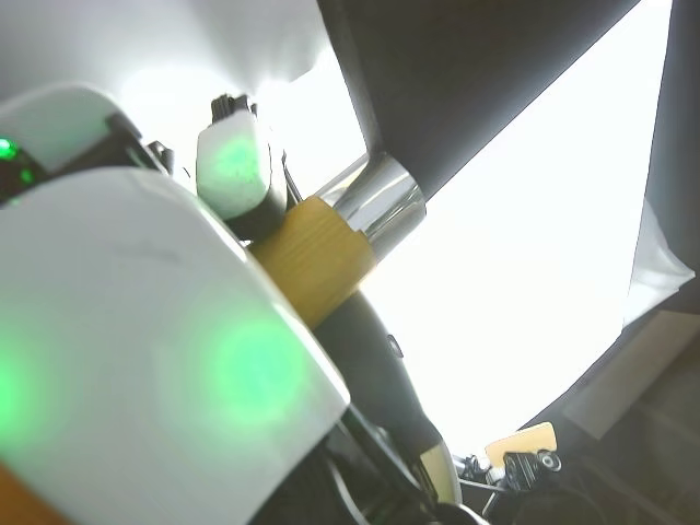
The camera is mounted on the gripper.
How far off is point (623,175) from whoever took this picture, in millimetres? Roughly 456 millimetres
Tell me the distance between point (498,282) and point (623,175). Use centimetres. Roughly 22.2 centimetres
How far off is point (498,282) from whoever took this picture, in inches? Roughly 17.6 inches
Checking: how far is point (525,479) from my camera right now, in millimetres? Roughly 330 millimetres
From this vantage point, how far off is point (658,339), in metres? Roughly 1.955 metres
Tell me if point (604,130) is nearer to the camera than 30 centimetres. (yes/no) No
